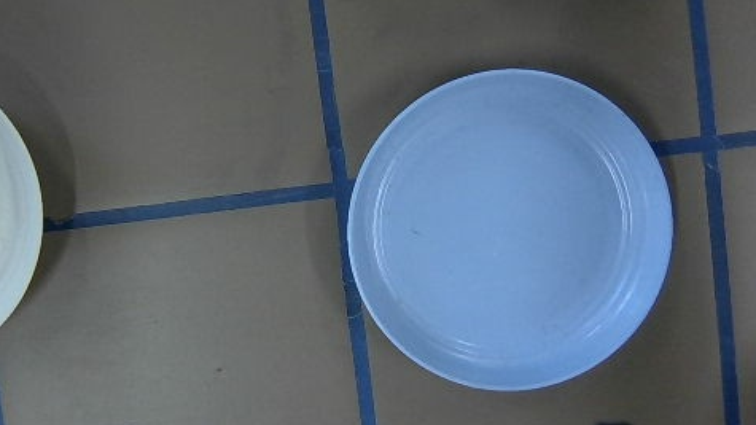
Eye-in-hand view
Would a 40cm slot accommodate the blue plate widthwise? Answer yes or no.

Yes.

